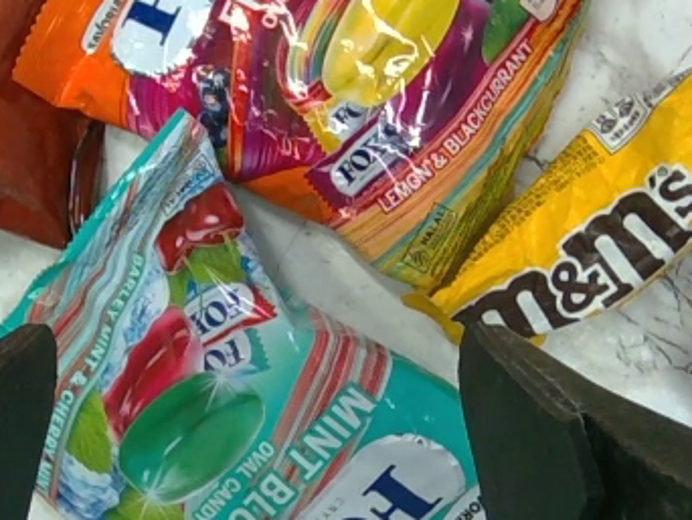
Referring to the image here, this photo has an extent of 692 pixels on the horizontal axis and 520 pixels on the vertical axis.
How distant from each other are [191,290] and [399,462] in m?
0.079

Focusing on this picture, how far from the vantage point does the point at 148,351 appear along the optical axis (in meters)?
0.240

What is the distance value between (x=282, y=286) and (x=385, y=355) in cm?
5.6

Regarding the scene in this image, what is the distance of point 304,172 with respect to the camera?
9.74 inches

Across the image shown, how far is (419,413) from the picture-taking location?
232 millimetres

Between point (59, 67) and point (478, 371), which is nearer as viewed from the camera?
point (478, 371)

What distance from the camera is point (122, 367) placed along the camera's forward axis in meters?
0.244

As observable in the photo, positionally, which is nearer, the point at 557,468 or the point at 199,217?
the point at 557,468

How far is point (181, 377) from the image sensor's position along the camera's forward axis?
23.4cm

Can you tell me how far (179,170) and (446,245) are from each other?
8.7 centimetres

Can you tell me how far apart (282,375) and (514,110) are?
0.107m

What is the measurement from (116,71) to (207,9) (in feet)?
0.125

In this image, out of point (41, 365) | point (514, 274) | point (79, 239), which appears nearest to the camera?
point (41, 365)

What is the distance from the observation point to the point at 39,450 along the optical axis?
0.136 metres

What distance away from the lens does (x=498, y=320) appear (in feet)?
0.783

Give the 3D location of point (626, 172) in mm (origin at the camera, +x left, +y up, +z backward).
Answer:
(-81, 25, -235)

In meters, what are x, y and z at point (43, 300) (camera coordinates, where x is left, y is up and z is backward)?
(0.104, -0.014, -0.267)

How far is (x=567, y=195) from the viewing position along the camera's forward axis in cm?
23.7

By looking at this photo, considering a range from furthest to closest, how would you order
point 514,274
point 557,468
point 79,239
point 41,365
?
point 79,239, point 514,274, point 41,365, point 557,468

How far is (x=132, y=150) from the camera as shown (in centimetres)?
28.0

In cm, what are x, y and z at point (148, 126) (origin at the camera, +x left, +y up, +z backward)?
(6.6, 4.5, -26.2)

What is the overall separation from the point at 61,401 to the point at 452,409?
0.123 meters

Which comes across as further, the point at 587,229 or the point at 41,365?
the point at 587,229
